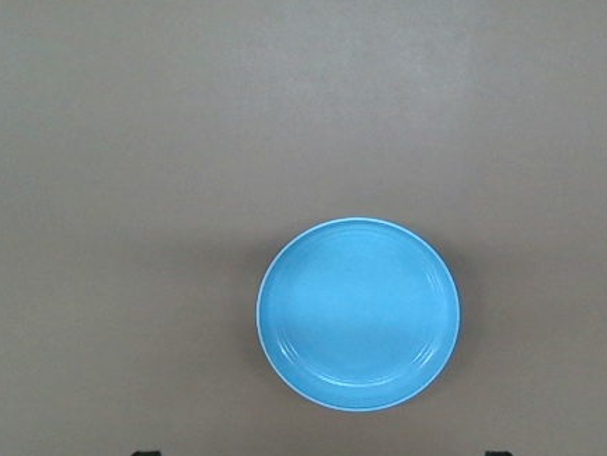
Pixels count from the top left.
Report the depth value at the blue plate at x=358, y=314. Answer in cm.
54.4 cm
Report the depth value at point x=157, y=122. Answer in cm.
53.8 cm
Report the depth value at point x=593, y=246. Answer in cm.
51.2 cm
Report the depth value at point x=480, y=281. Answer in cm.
52.9 cm
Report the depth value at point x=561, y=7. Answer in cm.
48.2 cm
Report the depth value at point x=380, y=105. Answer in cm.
51.3 cm
